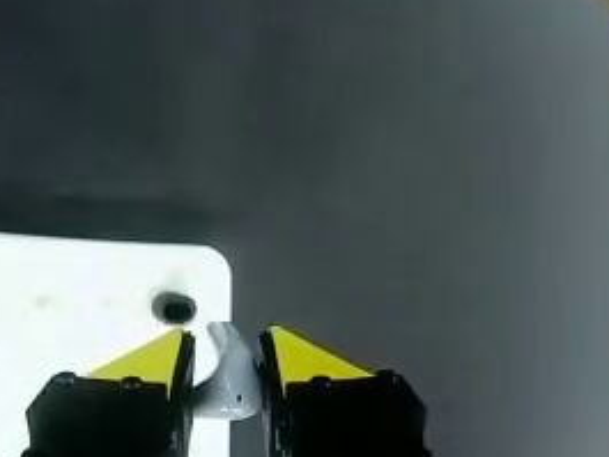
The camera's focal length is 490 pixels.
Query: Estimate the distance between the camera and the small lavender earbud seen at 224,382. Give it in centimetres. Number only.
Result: 10.0
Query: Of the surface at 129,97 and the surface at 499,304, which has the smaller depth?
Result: surface at 129,97
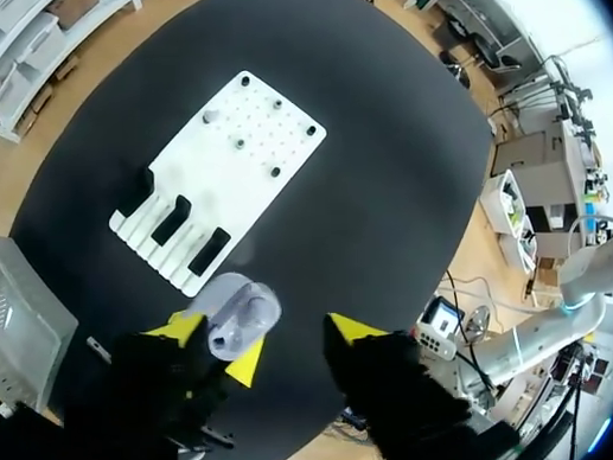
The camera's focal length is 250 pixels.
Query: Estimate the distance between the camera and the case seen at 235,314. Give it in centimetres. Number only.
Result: 12.5
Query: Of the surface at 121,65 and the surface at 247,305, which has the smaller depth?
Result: surface at 247,305
